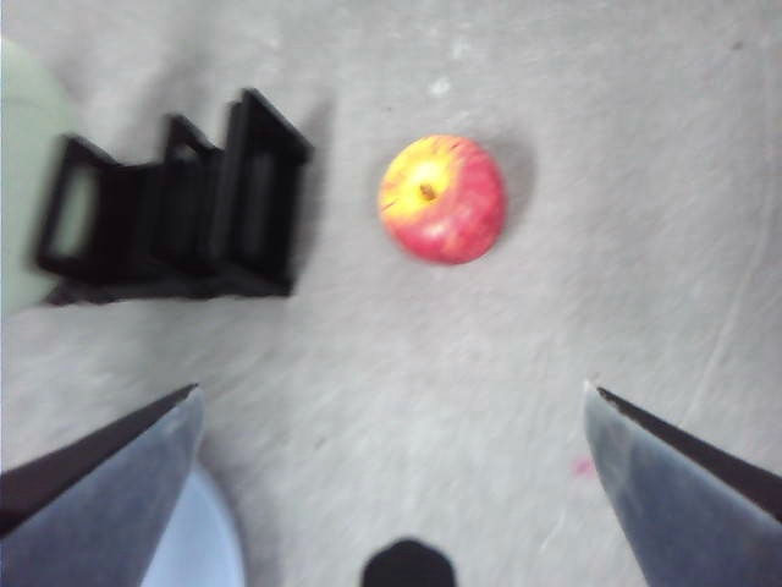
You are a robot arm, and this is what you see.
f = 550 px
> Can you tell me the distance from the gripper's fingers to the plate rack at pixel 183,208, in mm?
325 millimeters
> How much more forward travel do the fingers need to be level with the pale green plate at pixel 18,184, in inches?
10.4 inches
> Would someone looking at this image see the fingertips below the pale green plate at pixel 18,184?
Yes
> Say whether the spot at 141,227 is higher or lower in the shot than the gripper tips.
Higher
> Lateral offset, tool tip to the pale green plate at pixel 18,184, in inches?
Left: 10.2 inches
